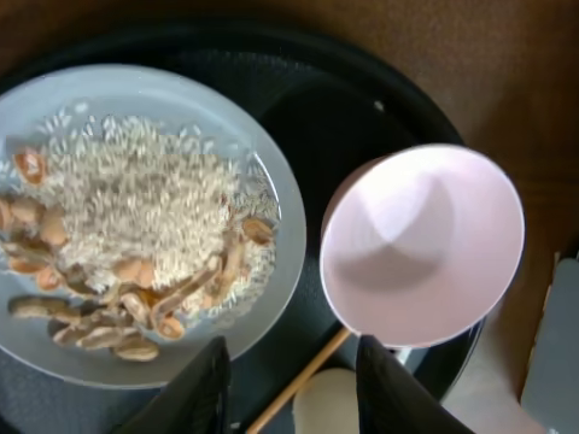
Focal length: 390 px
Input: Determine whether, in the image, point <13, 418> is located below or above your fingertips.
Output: below
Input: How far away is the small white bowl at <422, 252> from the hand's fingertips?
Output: 197mm
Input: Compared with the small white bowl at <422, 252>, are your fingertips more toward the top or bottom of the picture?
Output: bottom
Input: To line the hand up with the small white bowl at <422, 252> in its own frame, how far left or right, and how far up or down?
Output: right by 88mm, then down by 69mm
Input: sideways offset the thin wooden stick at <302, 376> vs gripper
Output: right by 5mm
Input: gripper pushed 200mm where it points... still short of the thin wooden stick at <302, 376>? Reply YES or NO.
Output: NO
